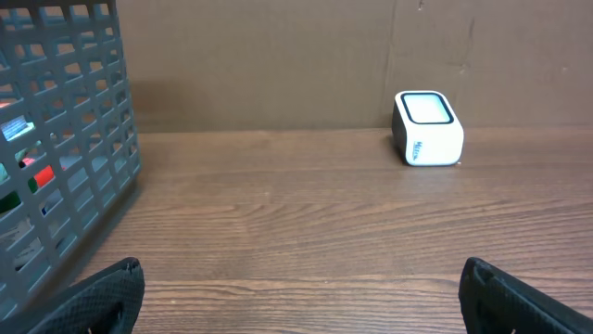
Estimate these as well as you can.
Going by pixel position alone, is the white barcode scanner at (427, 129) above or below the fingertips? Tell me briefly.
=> In the picture, the white barcode scanner at (427, 129) is above the fingertips.
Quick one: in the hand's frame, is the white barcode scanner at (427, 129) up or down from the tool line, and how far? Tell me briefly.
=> Move 78 mm down.
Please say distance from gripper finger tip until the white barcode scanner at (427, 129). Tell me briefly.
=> The white barcode scanner at (427, 129) is 429 mm away.
